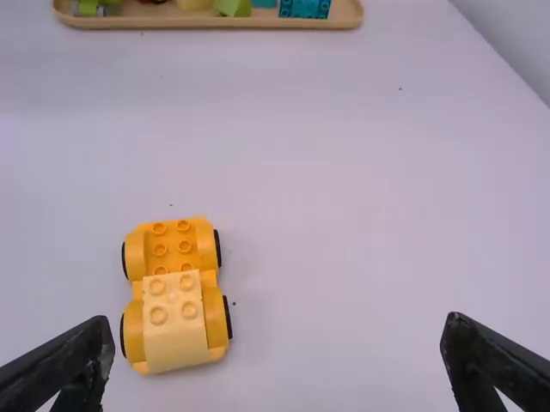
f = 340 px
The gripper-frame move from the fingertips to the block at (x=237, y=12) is 4.9 cm to the left, 11.1 cm up and 39.3 cm forward.
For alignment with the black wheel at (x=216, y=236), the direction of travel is left.
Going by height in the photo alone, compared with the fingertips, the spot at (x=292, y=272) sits higher.
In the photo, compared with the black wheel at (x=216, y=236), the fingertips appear lower.
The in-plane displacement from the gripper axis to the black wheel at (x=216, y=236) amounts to 4.1 cm to the left and 4.2 cm down.
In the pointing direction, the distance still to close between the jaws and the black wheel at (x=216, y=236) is 12.6 cm.
